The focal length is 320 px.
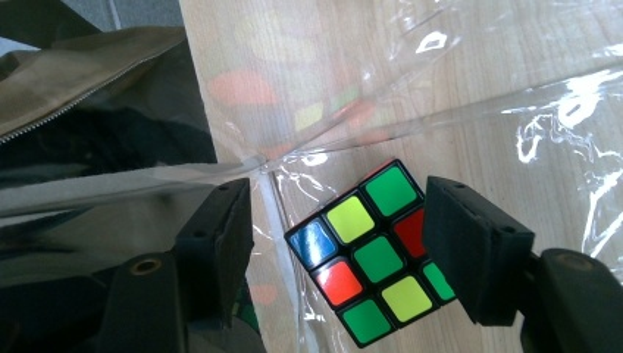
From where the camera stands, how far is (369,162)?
0.18 metres

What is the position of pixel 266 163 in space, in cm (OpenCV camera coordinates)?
(-2.7, -0.7, 19.4)

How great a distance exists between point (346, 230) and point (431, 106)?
0.09 metres

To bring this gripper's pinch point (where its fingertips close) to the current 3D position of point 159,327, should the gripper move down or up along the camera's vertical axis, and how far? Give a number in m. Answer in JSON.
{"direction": "down", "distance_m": 0.017}

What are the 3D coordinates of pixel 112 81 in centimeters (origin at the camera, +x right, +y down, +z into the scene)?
(-17.2, -8.2, 27.5)

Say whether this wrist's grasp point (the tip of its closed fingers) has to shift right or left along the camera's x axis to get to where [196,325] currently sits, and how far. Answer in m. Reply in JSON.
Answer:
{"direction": "left", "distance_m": 0.033}

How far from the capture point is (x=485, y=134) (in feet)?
0.53

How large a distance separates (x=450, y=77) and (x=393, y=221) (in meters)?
0.09

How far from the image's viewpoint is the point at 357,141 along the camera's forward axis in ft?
0.58

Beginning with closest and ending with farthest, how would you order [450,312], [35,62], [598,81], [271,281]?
[598,81], [450,312], [271,281], [35,62]

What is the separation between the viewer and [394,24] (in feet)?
0.55

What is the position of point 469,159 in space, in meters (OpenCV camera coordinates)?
(0.082, -0.009, 0.165)

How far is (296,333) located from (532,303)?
164 mm

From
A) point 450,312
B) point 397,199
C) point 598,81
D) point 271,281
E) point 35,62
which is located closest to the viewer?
point 397,199

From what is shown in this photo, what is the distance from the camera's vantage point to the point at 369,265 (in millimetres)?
126

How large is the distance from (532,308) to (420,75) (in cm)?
13.0

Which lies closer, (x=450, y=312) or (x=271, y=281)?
(x=450, y=312)

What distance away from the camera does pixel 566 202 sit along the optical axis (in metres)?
0.15

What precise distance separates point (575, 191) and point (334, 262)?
12.4 centimetres

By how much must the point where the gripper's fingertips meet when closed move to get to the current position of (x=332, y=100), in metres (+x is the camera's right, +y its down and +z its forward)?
(0.003, -0.049, 0.067)

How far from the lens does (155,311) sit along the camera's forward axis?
0.174 ft

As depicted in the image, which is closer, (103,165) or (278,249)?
(278,249)

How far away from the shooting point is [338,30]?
0.17 meters

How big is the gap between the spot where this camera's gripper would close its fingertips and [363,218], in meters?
0.02

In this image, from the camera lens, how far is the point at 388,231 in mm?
124

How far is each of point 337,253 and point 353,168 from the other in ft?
0.21

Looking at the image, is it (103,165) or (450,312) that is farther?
(103,165)
